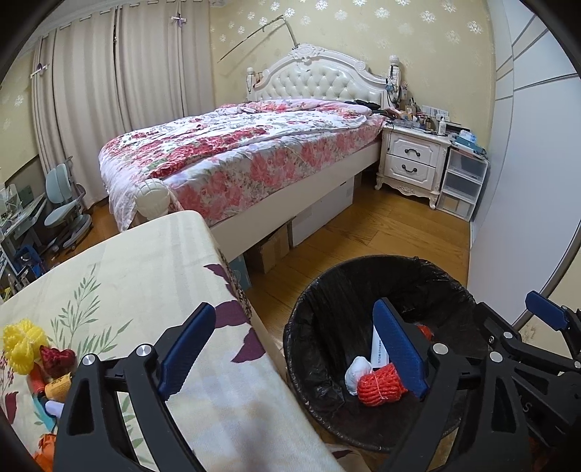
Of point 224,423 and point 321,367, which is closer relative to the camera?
point 224,423

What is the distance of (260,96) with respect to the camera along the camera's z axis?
234.2 cm

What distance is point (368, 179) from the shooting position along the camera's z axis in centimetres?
185.9

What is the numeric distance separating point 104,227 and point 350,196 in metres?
2.23

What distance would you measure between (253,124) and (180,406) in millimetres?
1061

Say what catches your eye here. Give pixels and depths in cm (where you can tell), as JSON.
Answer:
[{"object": "counter", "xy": [138, 276], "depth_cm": 21.6}, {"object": "small brown bottle", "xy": [58, 387]}, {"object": "dark red scrap", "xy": [57, 358]}]

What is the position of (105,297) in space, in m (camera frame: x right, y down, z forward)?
(-0.218, 0.062, 0.187)

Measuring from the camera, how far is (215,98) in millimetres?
2614

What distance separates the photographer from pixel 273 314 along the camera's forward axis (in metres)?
0.90

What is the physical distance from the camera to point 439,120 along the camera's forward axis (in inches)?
54.29

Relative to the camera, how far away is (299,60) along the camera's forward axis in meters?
1.79

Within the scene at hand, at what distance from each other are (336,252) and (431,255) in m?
0.58

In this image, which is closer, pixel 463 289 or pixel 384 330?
pixel 384 330

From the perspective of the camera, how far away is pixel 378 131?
1397 mm

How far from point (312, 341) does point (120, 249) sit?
29.8cm

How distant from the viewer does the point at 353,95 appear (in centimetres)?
170.6

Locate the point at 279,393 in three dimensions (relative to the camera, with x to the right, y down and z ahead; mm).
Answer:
(-9, 106, 132)

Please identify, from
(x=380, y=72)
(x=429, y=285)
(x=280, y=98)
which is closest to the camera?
(x=429, y=285)
